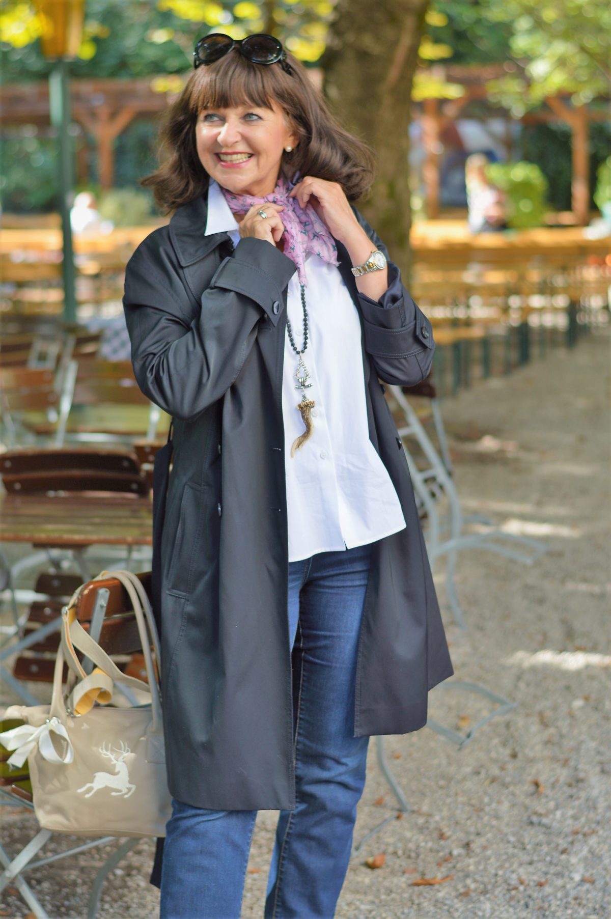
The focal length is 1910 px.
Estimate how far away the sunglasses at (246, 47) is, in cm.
291.9
